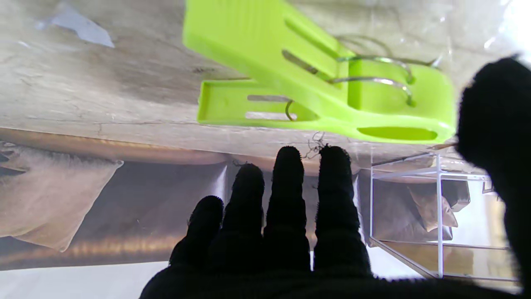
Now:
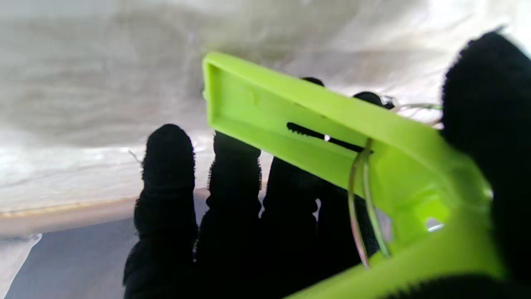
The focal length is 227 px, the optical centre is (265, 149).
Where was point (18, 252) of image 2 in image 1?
[107, 172]
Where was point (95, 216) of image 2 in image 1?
[160, 160]
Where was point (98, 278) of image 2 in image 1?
[157, 205]
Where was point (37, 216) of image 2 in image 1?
[122, 149]
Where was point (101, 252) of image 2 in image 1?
[161, 186]
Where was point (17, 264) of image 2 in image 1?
[105, 180]
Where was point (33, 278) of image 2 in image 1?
[115, 193]
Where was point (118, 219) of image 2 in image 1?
[176, 165]
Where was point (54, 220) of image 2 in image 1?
[133, 155]
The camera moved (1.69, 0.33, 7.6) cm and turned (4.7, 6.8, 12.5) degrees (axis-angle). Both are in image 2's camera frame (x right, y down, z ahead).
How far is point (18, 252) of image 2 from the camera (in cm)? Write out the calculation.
Match in image 1: (107, 172)
Lens distortion: too large to triangulate
Depth ≈ 31.4 cm
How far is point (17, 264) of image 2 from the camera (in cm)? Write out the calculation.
Match in image 1: (105, 180)
Lens distortion: too large to triangulate
Depth ≈ 30.7 cm
